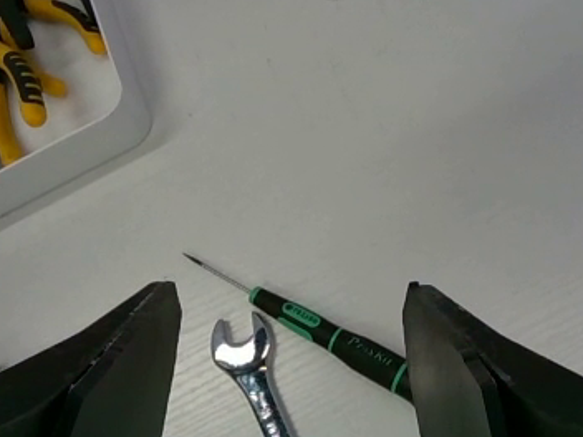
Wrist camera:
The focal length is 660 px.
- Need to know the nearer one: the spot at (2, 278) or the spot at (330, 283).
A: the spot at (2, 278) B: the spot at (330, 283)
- B: the spot at (330, 283)
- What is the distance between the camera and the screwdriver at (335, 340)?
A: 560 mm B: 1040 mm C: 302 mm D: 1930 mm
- C: 302 mm
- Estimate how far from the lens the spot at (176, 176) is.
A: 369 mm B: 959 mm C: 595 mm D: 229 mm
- A: 369 mm
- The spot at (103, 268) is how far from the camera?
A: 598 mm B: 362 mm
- B: 362 mm
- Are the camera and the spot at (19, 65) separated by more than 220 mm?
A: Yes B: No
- A: Yes
